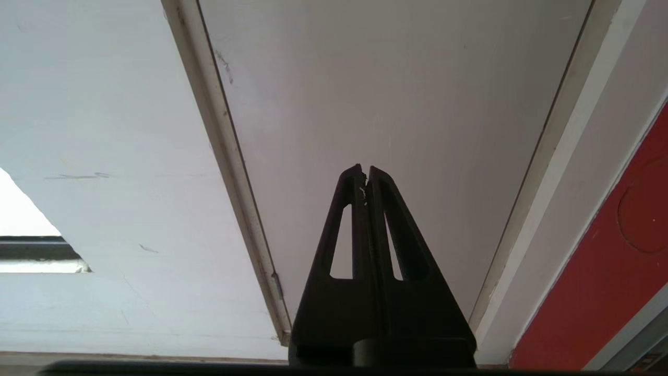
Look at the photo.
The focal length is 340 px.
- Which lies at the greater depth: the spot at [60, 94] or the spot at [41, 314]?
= spot at [41, 314]
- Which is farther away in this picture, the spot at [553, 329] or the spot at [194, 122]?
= spot at [553, 329]
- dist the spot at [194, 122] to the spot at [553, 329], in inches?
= 32.5
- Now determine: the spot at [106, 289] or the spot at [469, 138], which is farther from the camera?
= spot at [106, 289]
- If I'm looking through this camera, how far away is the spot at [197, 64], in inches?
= 19.4
